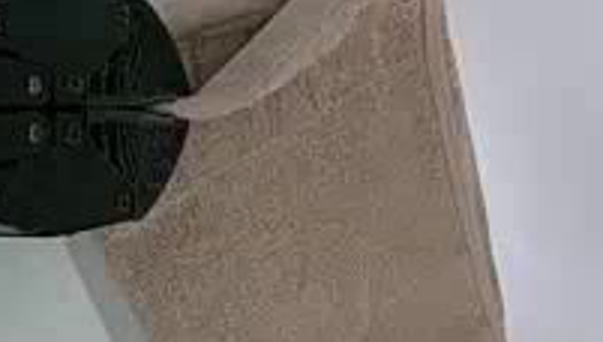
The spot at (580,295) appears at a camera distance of 41.9 centimeters.
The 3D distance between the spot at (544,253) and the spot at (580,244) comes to 3.6 centimeters.
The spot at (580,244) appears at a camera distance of 40.5 centimeters.
